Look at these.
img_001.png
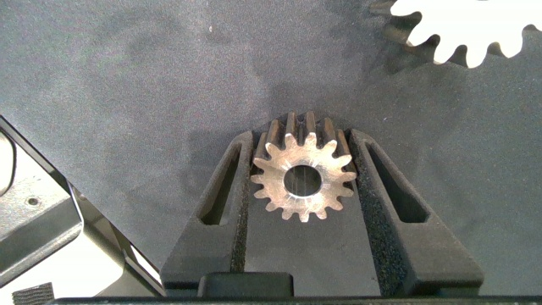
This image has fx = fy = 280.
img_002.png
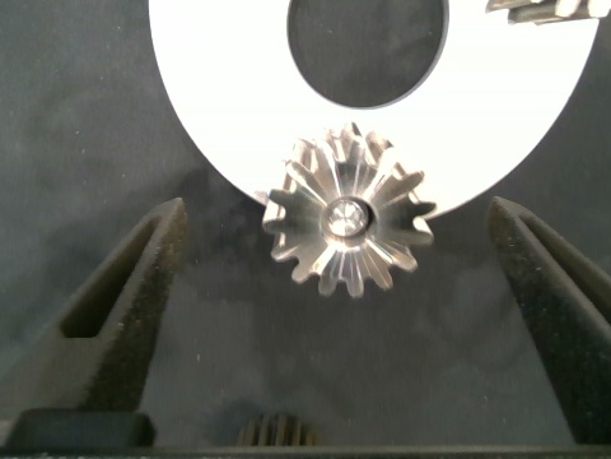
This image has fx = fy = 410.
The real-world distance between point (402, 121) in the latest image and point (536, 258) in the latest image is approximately 6 cm.
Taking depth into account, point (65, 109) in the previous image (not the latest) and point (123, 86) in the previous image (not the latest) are 3 cm apart.
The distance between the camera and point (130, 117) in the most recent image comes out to 15 cm.
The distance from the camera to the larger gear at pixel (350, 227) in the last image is 11 cm.
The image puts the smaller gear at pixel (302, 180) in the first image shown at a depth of 11 cm.
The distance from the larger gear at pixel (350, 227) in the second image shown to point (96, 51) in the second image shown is 11 cm.
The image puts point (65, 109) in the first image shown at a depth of 13 cm.
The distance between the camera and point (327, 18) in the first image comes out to 10 cm.
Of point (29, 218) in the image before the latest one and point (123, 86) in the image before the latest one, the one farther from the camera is point (29, 218) in the image before the latest one.
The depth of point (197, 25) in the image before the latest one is 11 cm.
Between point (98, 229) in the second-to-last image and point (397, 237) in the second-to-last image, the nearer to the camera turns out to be point (397, 237) in the second-to-last image.
